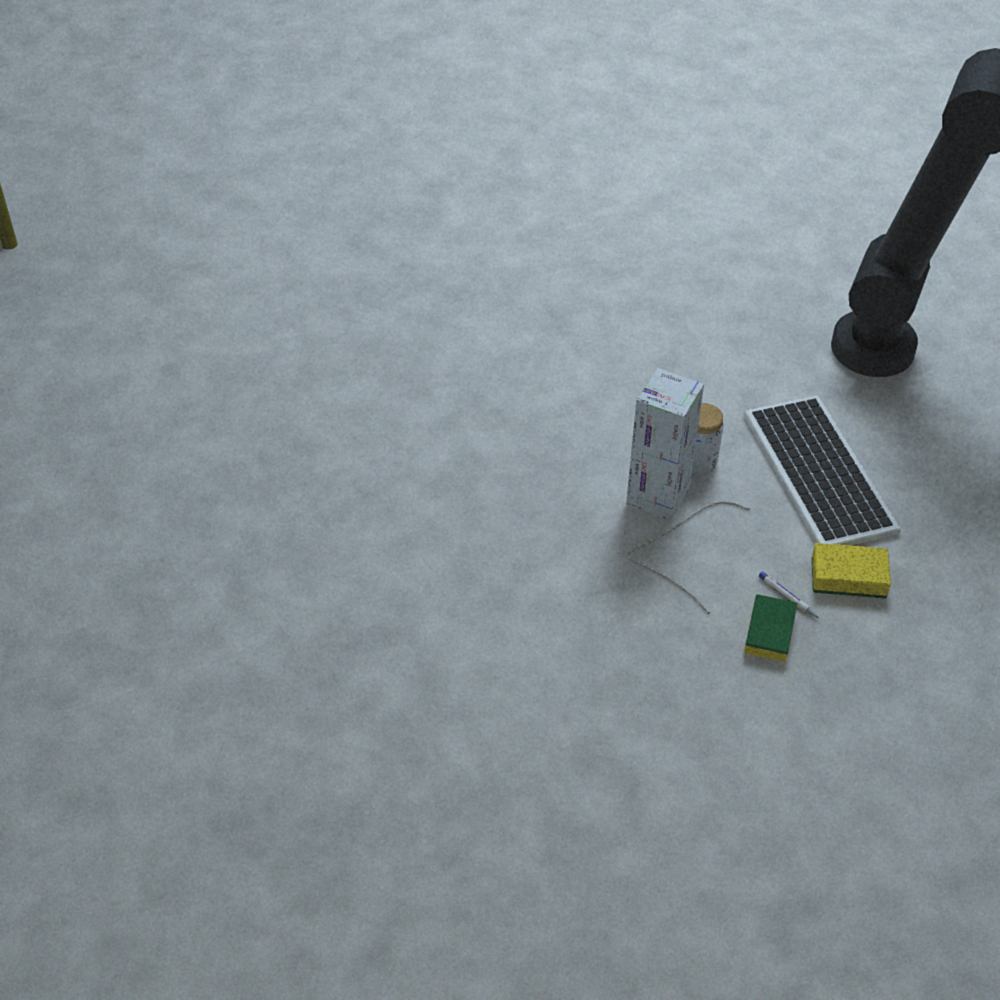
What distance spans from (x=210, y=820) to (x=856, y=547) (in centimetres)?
100.2

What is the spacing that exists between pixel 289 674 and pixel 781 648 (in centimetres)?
68.9

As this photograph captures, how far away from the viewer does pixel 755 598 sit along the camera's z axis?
223.9cm

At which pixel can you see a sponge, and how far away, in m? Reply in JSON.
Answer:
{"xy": [851, 570], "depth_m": 2.263}

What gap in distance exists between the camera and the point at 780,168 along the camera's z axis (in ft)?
9.733

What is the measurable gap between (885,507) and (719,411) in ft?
0.956

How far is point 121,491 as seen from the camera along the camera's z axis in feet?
7.889

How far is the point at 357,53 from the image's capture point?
3223 millimetres

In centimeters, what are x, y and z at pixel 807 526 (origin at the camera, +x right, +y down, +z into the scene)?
(46.5, 4.0, 235.6)

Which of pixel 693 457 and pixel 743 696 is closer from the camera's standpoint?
pixel 743 696

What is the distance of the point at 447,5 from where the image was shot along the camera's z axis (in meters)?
3.349

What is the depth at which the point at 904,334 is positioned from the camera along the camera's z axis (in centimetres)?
260.2

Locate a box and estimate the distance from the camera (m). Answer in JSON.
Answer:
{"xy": [664, 443], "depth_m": 2.259}

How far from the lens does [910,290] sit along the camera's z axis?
2446 millimetres

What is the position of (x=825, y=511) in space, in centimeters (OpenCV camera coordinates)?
(49.4, 1.7, 236.2)

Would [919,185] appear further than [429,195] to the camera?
No

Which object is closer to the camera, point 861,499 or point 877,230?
point 861,499

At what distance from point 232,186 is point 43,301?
43.8 cm

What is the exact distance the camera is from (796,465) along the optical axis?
2425 mm
